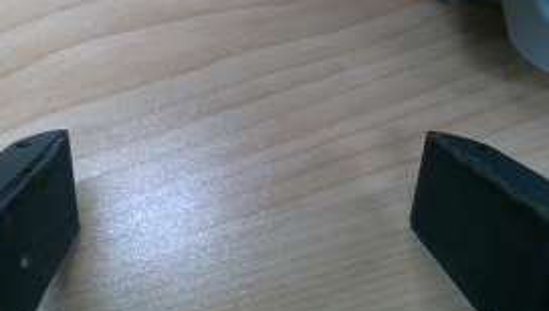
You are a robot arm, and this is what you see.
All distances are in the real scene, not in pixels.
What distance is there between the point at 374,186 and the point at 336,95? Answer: 2.7cm
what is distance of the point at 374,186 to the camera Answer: 11.4cm
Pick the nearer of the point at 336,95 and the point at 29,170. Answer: the point at 29,170
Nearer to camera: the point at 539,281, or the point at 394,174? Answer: the point at 539,281
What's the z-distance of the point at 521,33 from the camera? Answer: 11.4cm
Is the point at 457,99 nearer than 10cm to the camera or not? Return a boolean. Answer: false
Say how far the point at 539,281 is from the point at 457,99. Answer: 7.2cm
